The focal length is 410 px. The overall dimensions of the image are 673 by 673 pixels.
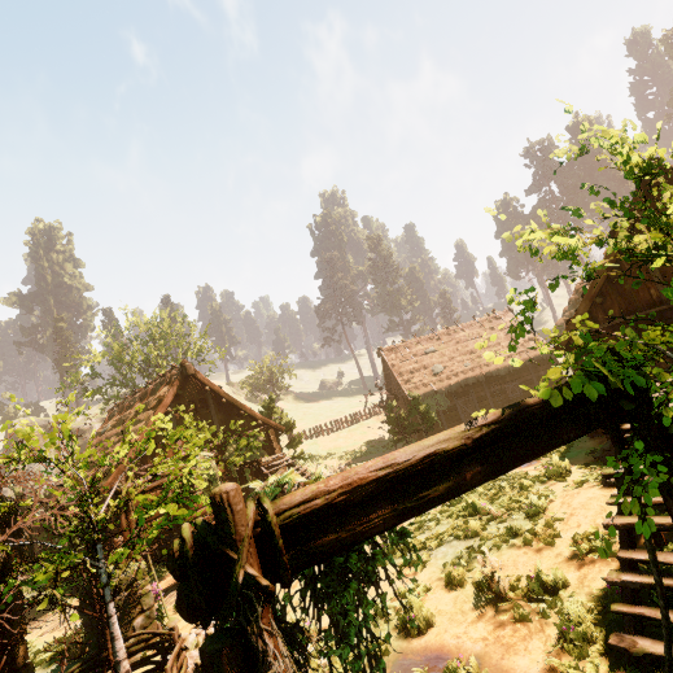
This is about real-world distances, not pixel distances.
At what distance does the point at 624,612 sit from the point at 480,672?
6.79ft

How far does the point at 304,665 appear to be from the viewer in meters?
2.36

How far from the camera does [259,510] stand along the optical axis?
8.15ft

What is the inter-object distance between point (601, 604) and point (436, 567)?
3.56 metres

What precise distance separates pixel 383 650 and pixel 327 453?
32.0m

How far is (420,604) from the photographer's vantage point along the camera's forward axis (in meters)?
7.64

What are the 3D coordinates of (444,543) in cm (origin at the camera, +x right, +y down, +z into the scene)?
(251, 484, 995)

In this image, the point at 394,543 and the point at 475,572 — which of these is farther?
the point at 475,572

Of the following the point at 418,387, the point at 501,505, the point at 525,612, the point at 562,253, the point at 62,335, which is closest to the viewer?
the point at 562,253

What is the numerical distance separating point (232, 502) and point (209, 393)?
67.5 ft

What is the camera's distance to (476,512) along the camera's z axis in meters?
10.8

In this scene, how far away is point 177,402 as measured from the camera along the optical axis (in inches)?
815

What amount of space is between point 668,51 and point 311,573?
319 feet

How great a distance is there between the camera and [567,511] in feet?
29.7

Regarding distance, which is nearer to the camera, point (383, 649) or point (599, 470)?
point (383, 649)

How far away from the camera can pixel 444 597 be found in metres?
7.96

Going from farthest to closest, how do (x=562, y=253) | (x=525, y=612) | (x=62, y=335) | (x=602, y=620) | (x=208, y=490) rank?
(x=62, y=335) > (x=208, y=490) > (x=525, y=612) > (x=602, y=620) > (x=562, y=253)

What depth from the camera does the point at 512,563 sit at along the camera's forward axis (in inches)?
321

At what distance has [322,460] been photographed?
3659 cm

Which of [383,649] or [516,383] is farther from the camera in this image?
[516,383]

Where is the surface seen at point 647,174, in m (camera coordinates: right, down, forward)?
(2.67, -1.39, 3.47)

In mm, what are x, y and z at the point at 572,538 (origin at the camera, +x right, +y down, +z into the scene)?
(4422, 3782, 7952)

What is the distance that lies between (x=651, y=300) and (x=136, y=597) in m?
16.2
